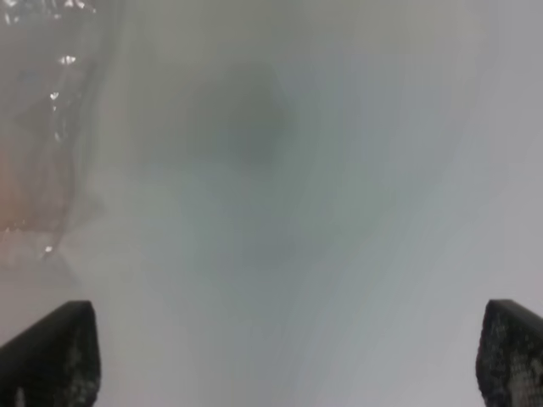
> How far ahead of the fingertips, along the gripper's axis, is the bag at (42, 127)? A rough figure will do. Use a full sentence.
Ignoring sideways offset, the bag at (42, 127) is ahead of the fingertips along the tool axis by 25 cm.
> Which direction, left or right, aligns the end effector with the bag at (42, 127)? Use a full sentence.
From the hand's current position, the bag at (42, 127) is to the left.
